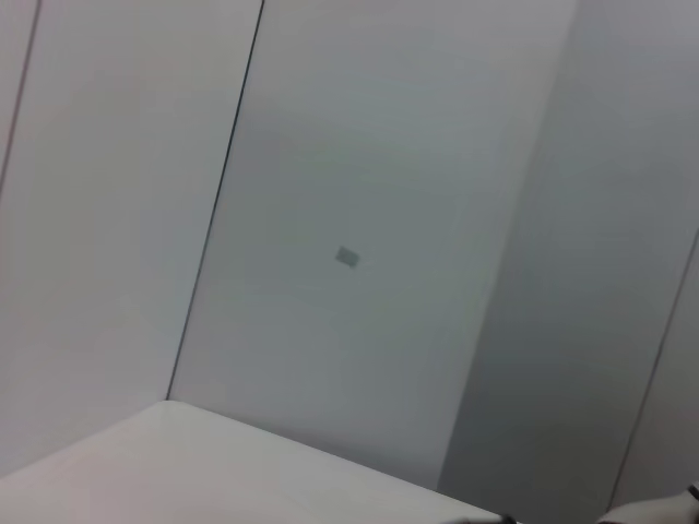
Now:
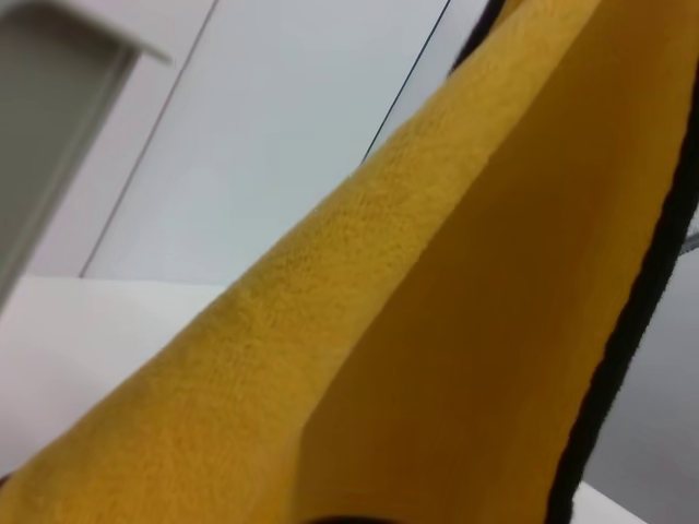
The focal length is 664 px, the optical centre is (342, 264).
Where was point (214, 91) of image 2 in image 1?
[22, 285]
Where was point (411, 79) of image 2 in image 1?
[226, 174]
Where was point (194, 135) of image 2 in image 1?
[14, 332]
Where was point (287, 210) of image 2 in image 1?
[137, 339]
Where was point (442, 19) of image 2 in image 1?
[240, 112]
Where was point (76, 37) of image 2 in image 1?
out of view
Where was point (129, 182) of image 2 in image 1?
out of view
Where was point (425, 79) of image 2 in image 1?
[239, 171]
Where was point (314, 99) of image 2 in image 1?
[131, 239]
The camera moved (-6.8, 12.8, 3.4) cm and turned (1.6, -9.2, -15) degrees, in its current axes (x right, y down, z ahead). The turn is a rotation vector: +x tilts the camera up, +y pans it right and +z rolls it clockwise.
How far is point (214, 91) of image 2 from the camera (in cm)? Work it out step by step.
Match in image 1: (22, 285)
Lens distortion: small
With the camera's turn undone = (22, 285) rotated by (-1.6, 9.2, 15) degrees = (147, 236)
Shift in y = 236 − 91 = 145 px
Pixels from centre = 236 − 264 = -28 px
Depth = (focal length × move down − pixels from centre × move ahead) / shift = (664 × 12.8 − (-28) × 3.4) / 145 = (8499.2 − (-95.2)) / 145 = 8594.4 / 145 = 59.3 cm
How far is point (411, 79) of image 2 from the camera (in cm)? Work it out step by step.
Match in image 1: (226, 174)
Lens distortion: small
With the camera's turn undone = (226, 174) rotated by (-1.6, 9.2, 15) degrees = (357, 181)
Shift in y = 181 − 79 = 102 px
Pixels from centre = 181 − 264 = -83 px
Depth = (focal length × move down − pixels from centre × move ahead) / shift = (664 × 12.8 − (-83) × 3.4) / 102 = (8499.2 − (-282.2)) / 102 = 8781.4 / 102 = 86.1 cm
